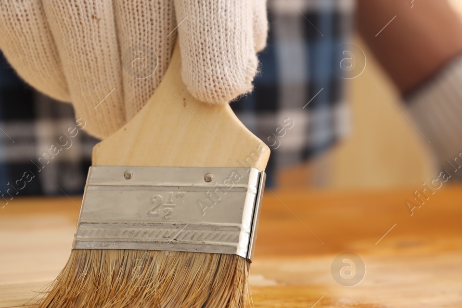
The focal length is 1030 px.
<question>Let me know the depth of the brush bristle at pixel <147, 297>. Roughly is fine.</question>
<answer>0.37m</answer>
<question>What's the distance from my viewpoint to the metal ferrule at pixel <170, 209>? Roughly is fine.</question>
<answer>0.37m</answer>
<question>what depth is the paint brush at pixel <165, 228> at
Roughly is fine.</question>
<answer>0.37m</answer>
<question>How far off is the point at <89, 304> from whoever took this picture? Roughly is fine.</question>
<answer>0.37m</answer>
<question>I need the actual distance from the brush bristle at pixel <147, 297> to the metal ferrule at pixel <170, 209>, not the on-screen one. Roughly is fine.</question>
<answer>0.03m</answer>
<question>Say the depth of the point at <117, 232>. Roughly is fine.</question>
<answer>0.38m</answer>
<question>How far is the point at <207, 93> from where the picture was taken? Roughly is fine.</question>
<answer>0.38m</answer>
